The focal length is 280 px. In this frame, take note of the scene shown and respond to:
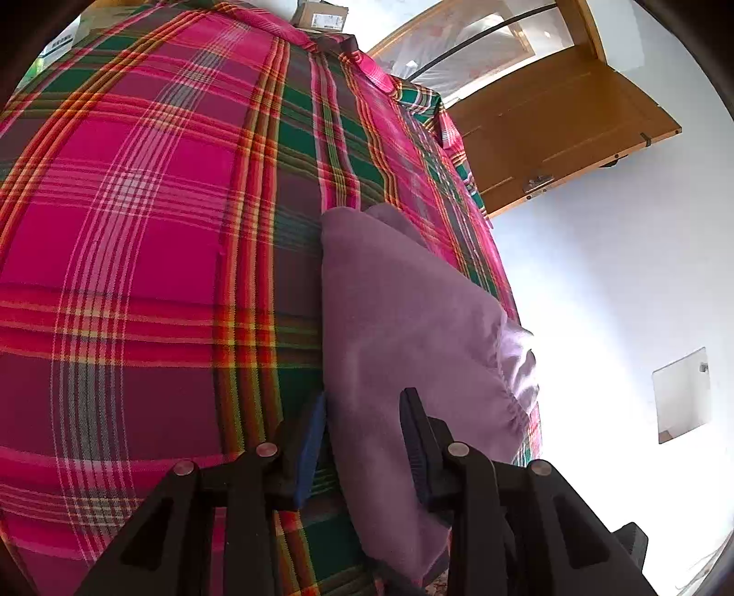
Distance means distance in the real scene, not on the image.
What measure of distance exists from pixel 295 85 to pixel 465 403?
346mm

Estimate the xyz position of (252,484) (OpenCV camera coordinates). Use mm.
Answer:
(-31, 45, 65)

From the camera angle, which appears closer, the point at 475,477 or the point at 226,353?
the point at 475,477

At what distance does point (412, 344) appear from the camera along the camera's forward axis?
161 mm

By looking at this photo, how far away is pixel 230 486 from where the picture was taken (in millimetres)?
62

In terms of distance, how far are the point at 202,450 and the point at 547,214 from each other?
1.726 m

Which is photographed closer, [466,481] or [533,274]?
[466,481]

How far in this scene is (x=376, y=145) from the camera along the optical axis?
0.287m

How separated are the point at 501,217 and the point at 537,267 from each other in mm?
377

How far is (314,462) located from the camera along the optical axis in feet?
0.295

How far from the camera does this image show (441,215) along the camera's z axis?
0.354 meters

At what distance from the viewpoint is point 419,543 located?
0.391ft

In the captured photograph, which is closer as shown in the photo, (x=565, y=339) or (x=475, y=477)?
(x=475, y=477)

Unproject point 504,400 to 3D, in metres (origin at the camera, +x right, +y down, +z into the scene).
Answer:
(0.125, 0.070, 0.221)

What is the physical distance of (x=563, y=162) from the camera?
3.098 feet

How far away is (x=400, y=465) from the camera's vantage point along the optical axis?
13.3 cm

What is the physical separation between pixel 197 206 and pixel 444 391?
0.180 meters

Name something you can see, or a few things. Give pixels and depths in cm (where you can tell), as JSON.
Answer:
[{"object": "folded purple fleece garment", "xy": [404, 330], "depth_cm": 15.7}, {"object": "wooden door", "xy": [550, 119], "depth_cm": 97.9}, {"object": "cardboard box", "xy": [320, 14]}]
